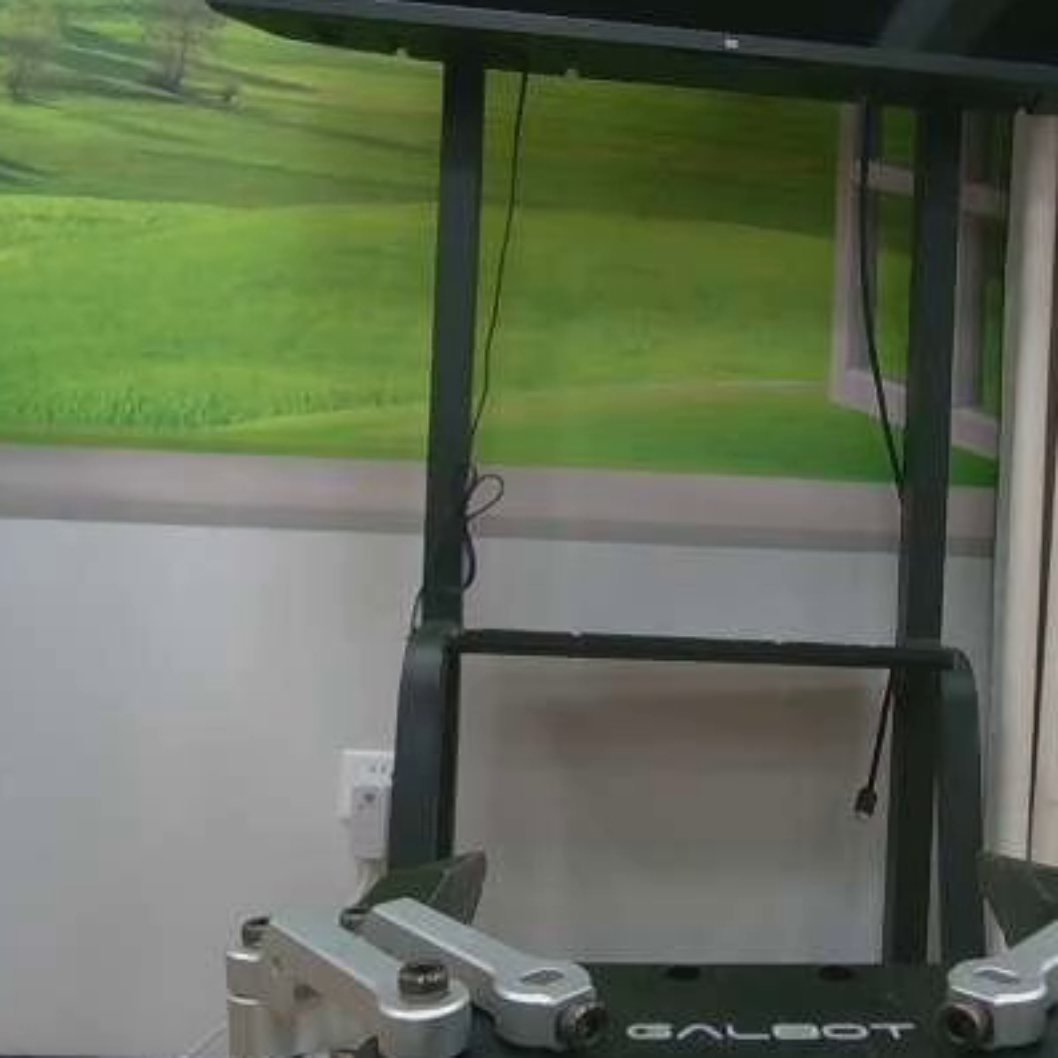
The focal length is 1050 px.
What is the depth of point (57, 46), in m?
1.182
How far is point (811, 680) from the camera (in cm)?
123.8
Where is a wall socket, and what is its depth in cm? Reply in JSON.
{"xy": [366, 771], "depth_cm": 121.5}
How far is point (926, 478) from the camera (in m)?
1.137
